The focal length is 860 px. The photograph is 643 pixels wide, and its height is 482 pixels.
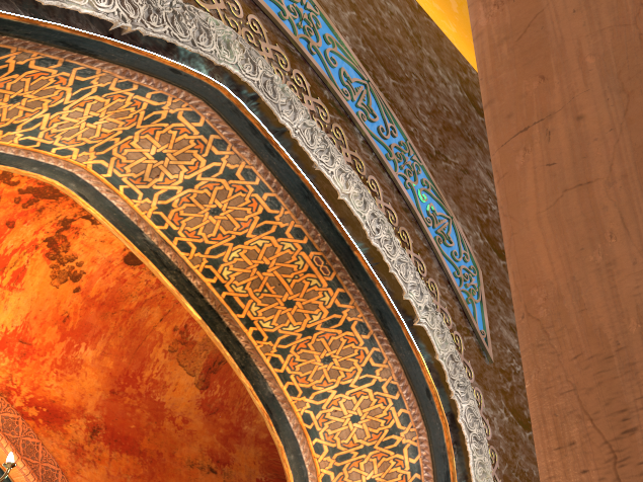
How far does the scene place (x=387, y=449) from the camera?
4.89 meters

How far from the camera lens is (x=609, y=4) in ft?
3.47

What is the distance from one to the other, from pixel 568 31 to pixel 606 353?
0.44m

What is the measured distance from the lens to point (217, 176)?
460 cm

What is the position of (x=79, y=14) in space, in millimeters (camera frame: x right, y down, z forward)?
(-878, -819, 3617)

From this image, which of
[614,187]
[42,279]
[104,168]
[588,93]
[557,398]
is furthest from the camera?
[42,279]

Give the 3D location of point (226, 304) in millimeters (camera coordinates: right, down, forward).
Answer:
(-519, 364, 5086)

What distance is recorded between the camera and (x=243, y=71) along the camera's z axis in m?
4.20

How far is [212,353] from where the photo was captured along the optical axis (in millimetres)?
7786

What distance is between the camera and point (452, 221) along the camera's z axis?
18.8 ft

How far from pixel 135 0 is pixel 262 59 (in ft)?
2.52

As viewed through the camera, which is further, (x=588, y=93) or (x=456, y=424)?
(x=456, y=424)

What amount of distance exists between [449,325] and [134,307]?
297 cm

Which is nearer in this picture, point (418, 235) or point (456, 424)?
point (456, 424)

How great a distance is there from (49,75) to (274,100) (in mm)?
960

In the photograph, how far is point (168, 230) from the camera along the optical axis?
16.0 ft

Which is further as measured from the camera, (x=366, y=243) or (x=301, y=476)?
(x=301, y=476)

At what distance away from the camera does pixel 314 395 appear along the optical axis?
512 centimetres

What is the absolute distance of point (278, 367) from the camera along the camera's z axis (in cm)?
516

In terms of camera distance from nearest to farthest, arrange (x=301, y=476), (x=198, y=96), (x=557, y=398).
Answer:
1. (x=557, y=398)
2. (x=198, y=96)
3. (x=301, y=476)

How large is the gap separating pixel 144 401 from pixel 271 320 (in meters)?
2.78

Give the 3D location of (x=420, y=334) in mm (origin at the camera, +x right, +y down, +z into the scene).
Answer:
(550, 519, 4828)

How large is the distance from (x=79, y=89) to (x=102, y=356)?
11.5ft
